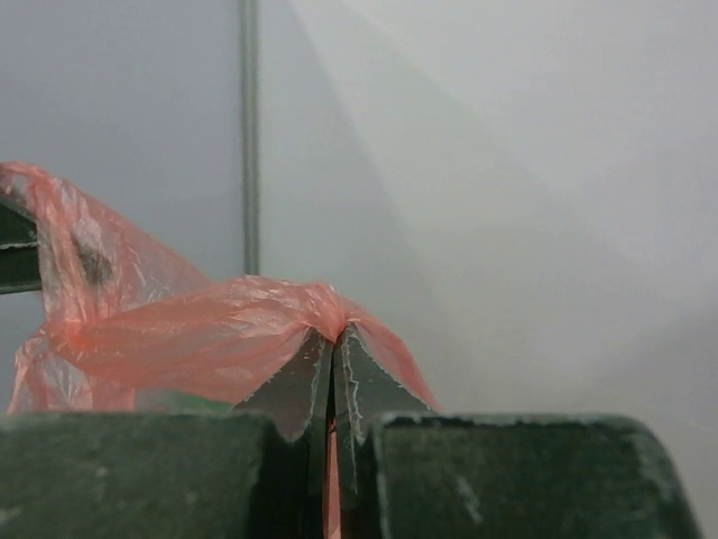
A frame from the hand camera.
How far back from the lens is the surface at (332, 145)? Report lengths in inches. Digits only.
37.0

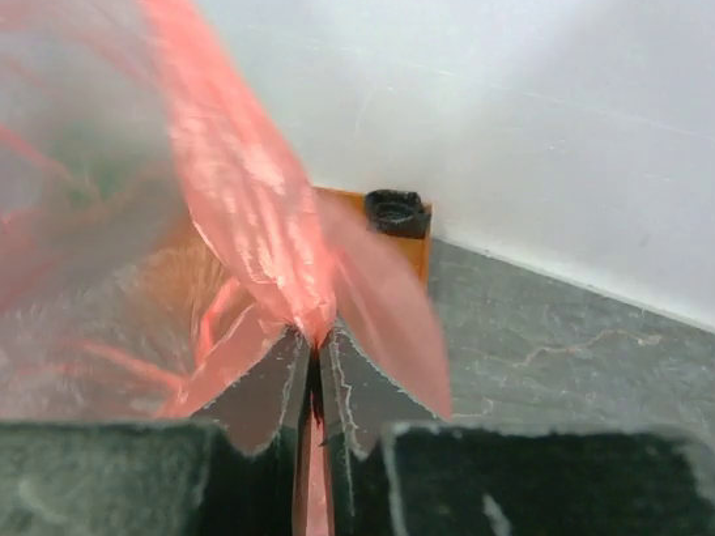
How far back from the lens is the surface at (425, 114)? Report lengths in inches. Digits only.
30.0

